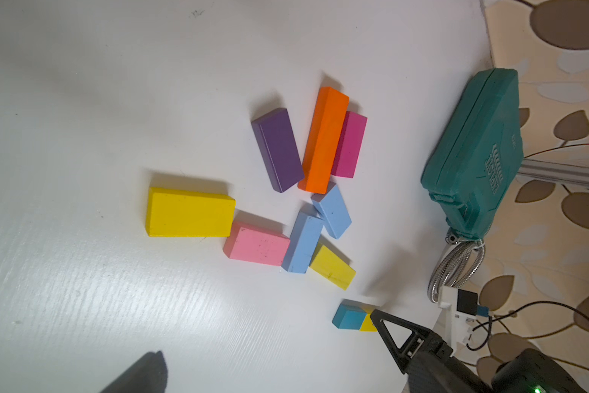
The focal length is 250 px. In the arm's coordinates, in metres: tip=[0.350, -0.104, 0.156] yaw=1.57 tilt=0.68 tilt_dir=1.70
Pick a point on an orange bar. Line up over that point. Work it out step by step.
Orange bar: pixel (332, 102)
Spot straight below the gripper: (175, 235)
Offset right in the picture ≈ 0.146 m
Offset up in the picture ≈ 0.090 m
Picture right, in the arm's axes = (cos(yaw), sin(yaw)) = (cos(1.57), sin(1.57)) = (0.001, 1.000)
Picture up, in the arm's axes = (-sin(yaw), cos(yaw)) = (-1.000, 0.001)
Move = offset right × picture right + offset up × picture up = 0.146 × (0.001, 1.000) + 0.090 × (-1.000, 0.001) = (-0.090, 0.146) m
Goal = tip + move = (0.350, -0.104) + (-0.090, 0.146) = (0.260, 0.042) m
Distance to move = √((-0.090)² + 0.146²) = 0.172 m
Already lined up (within 0.02 m)? 0.172 ≥ 0.02, so no
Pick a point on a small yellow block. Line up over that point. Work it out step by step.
Small yellow block: pixel (184, 214)
Spot straight below the gripper: (175, 235)
Offset right in the picture ≈ 0.005 m
Offset up in the picture ≈ 0.020 m
Picture right, in the arm's axes = (cos(yaw), sin(yaw)) = (cos(1.57), sin(1.57)) = (0.001, 1.000)
Picture up, in the arm's axes = (-sin(yaw), cos(yaw)) = (-1.000, 0.001)
Move = offset right × picture right + offset up × picture up = 0.005 × (0.001, 1.000) + 0.020 × (-1.000, 0.001) = (-0.020, 0.005) m
Goal = tip + move = (0.350, -0.104) + (-0.020, 0.005) = (0.330, -0.099) m
Distance to move = √((-0.020)² + 0.005²) = 0.021 m
Already lined up (within 0.02 m)? 0.021 ≥ 0.02, so no
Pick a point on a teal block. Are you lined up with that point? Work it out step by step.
Teal block: pixel (350, 315)
Spot straight below the gripper: (175, 235)
Offset right in the picture ≈ 0.210 m
Offset up in the picture ≈ -0.173 m
Picture right, in the arm's axes = (cos(yaw), sin(yaw)) = (cos(1.57), sin(1.57)) = (0.001, 1.000)
Picture up, in the arm's axes = (-sin(yaw), cos(yaw)) = (-1.000, 0.001)
Move = offset right × picture right + offset up × picture up = 0.210 × (0.001, 1.000) + (-0.173) × (-1.000, 0.001) = (0.173, 0.210) m
Goal = tip + move = (0.350, -0.104) + (0.173, 0.210) = (0.523, 0.106) m
Distance to move = √(0.173² + 0.210²) = 0.272 m
Lined up (within 0.02 m)? 0.272 ≥ 0.02, so no
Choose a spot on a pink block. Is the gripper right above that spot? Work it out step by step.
Pink block: pixel (353, 129)
Spot straight below the gripper: (175, 235)
Offset right in the picture ≈ 0.176 m
Offset up in the picture ≈ 0.067 m
Picture right, in the arm's axes = (cos(yaw), sin(yaw)) = (cos(1.57), sin(1.57)) = (0.001, 1.000)
Picture up, in the arm's axes = (-sin(yaw), cos(yaw)) = (-1.000, 0.001)
Move = offset right × picture right + offset up × picture up = 0.176 × (0.001, 1.000) + 0.067 × (-1.000, 0.001) = (-0.067, 0.176) m
Goal = tip + move = (0.350, -0.104) + (-0.067, 0.176) = (0.283, 0.072) m
Distance to move = √((-0.067)² + 0.176²) = 0.188 m
Lined up (within 0.02 m)? 0.188 ≥ 0.02, so no
